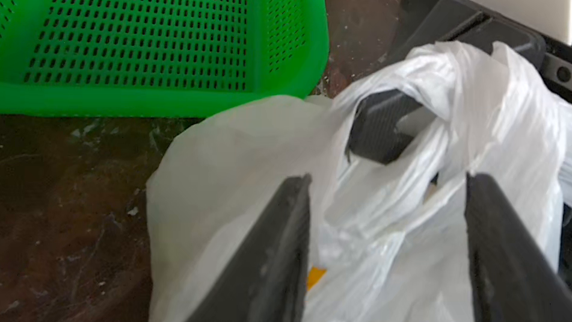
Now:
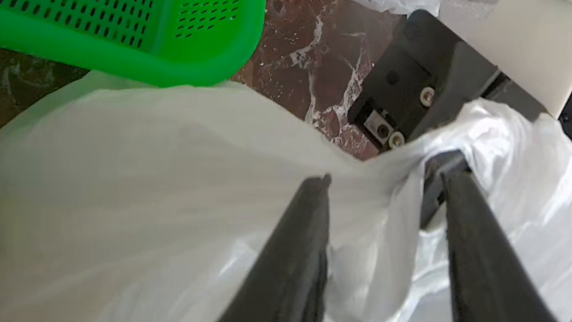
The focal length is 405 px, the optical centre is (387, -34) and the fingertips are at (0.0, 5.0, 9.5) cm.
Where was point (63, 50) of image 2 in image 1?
[184, 107]
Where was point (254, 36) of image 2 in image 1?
[322, 52]
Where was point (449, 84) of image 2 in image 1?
[412, 38]
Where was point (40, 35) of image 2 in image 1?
[165, 100]
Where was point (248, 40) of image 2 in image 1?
[317, 57]
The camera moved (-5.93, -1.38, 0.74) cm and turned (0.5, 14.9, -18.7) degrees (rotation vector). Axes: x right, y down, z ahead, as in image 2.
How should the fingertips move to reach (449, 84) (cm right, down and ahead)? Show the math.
Same point in image 1: (412, 38)
Lens distortion: small
With the camera's turn undone = (412, 38) rotated by (-0.5, -14.9, 18.7) degrees = (281, 30)
Disparity in x = 281 - 449 = -168 px
Pixels from centre = 281 - 387 = -106 px
Depth = (focal length * move right - pixels from centre * move ahead) / disparity = (405 * (-5.93) - (-106) * 0.74) / (-168) = (-2401.65 - (-78.44)) / (-168) = -2323.21 / (-168) = 13.8 cm
Right of the camera ≈ 2.1 cm
Down from the camera ≈ 3.8 cm
From the fingertips = (right, down, depth) - fingertips = (2.1, 3.8, 13.8) - (0.0, 5.0, 9.5) = (2.1, -1.2, 4.3) cm
If I closed now, would that point be between the fingertips? no
